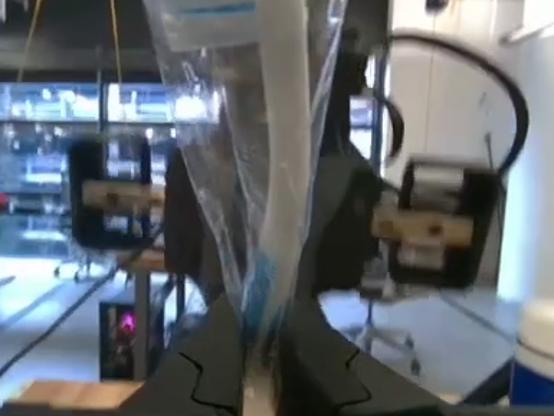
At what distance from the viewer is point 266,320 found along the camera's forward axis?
0.296ft

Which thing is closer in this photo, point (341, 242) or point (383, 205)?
point (341, 242)

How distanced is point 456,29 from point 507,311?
258.9cm

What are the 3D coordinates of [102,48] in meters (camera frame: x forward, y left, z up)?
(4.355, 1.682, 1.545)

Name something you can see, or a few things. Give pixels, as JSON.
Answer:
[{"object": "clear wrapper", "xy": [255, 271]}]

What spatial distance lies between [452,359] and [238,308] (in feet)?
10.711

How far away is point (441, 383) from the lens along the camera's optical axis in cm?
266.0

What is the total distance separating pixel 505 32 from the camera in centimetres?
460.1

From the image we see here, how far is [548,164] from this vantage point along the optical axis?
4.215 m

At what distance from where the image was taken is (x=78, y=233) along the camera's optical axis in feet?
0.683

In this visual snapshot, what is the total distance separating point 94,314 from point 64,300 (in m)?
0.501

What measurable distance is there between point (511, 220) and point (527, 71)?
4.253 ft

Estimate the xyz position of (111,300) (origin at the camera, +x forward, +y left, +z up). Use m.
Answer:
(2.352, 0.873, -0.486)

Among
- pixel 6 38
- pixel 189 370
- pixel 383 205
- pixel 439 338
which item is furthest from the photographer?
pixel 6 38

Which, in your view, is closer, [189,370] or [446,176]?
[189,370]

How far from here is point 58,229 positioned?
14.499 ft

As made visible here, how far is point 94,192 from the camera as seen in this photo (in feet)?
0.673

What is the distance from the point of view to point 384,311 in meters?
3.694
